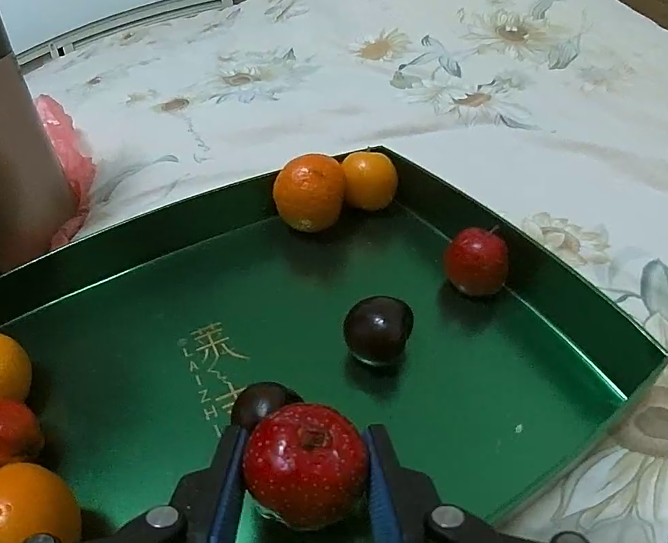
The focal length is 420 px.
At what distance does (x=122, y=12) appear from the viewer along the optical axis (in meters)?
1.468

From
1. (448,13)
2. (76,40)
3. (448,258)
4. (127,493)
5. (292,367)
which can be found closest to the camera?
(127,493)

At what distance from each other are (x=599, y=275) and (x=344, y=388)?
153mm

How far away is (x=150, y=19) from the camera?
1.548m

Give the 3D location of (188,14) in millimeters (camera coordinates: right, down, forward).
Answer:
(-631, -1214, 1599)

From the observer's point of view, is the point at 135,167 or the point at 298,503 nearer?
the point at 298,503

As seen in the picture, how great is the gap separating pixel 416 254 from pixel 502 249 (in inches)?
2.08

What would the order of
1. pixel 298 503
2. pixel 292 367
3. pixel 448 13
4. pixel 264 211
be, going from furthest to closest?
pixel 448 13 > pixel 264 211 > pixel 292 367 > pixel 298 503

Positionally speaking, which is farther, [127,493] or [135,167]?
[135,167]

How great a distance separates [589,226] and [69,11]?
2.083m

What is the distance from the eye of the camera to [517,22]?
474 millimetres

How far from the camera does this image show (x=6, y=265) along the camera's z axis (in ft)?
0.767

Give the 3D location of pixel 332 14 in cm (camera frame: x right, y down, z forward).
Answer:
(0.6, -44.3, 62.5)

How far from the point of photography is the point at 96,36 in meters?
1.488

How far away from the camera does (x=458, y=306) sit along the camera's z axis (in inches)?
7.75

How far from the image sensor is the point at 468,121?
13.77 inches

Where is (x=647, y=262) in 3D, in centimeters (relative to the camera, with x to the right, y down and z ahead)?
(18.5, -1.3, 19.8)

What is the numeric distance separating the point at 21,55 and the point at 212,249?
2035mm

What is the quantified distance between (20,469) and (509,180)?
0.312 metres

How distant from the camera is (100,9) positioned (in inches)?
55.57

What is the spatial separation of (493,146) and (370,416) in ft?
0.833

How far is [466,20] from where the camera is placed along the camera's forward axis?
503 mm

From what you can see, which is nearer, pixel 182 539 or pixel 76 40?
pixel 182 539
